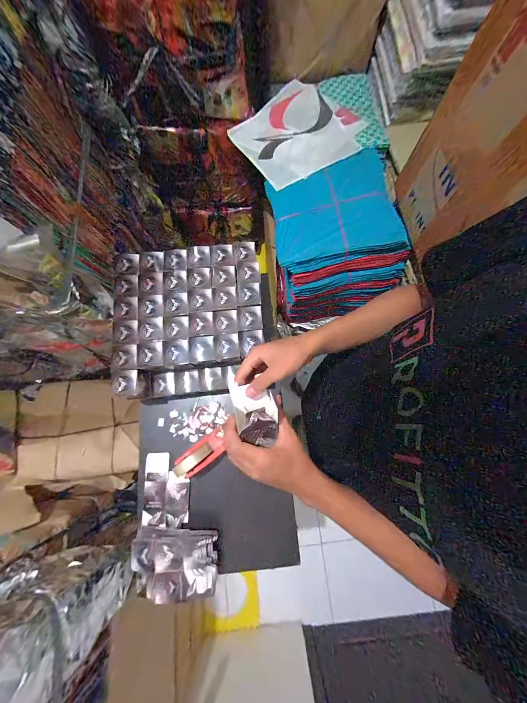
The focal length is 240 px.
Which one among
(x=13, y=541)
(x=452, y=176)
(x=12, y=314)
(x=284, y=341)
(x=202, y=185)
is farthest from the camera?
(x=202, y=185)

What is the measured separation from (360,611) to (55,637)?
4.134 ft

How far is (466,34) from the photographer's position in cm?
61.4

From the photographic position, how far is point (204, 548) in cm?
54.8

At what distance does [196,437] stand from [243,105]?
104.4 cm

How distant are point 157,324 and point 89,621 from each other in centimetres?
65.3

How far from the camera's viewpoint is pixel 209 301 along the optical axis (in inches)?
23.53

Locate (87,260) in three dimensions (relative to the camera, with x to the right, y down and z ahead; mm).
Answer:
(-499, -257, 688)

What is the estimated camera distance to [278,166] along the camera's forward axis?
0.826 m

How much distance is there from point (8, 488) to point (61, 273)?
0.991 m

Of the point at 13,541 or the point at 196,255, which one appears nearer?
the point at 196,255

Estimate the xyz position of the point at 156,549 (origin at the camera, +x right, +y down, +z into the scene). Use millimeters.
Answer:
(-239, 445, 544)

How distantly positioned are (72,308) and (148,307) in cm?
23.8

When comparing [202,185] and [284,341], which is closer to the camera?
[284,341]

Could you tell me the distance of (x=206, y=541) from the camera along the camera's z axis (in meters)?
0.554

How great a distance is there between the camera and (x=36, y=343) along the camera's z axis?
0.789 meters

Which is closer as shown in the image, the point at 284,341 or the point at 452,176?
the point at 284,341

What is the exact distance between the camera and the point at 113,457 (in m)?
0.974

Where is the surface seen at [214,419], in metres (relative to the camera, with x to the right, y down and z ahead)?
(-0.134, 0.188, 0.666)

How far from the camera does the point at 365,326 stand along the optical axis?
393 mm

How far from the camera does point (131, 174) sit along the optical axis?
1051 mm

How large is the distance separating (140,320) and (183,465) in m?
0.352

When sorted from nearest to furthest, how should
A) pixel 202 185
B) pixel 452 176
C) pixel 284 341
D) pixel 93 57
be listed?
1. pixel 284 341
2. pixel 452 176
3. pixel 93 57
4. pixel 202 185
